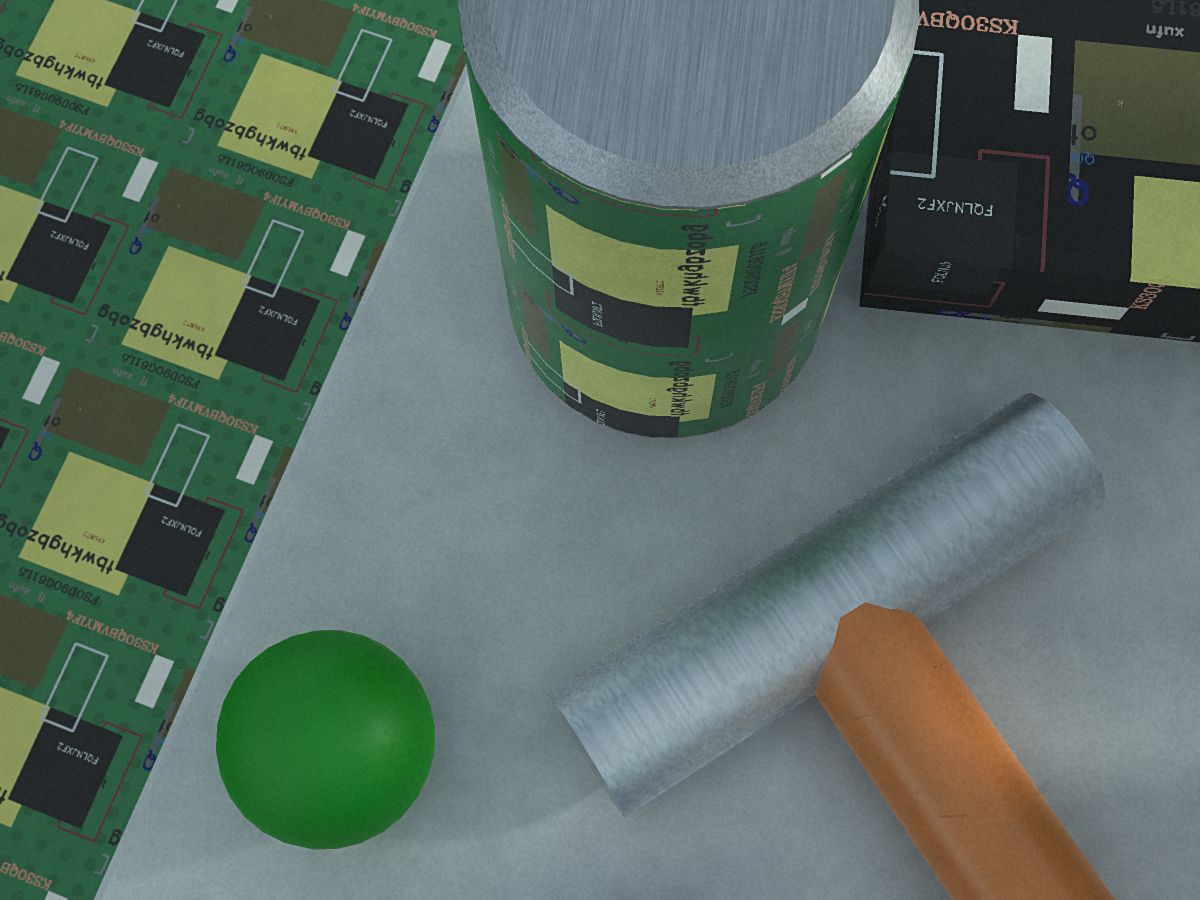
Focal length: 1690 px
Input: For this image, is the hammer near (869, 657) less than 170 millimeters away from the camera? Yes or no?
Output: no
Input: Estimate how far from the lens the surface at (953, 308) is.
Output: It's 348 millimeters away.
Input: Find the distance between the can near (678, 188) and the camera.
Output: About 231 millimeters from the camera.
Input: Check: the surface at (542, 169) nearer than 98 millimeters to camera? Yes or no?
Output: no
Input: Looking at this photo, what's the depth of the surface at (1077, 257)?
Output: It's roughly 325 millimeters from the lens.
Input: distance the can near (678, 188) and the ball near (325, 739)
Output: Estimated: 120 millimeters.
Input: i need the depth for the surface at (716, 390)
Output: The depth is 315 millimeters.
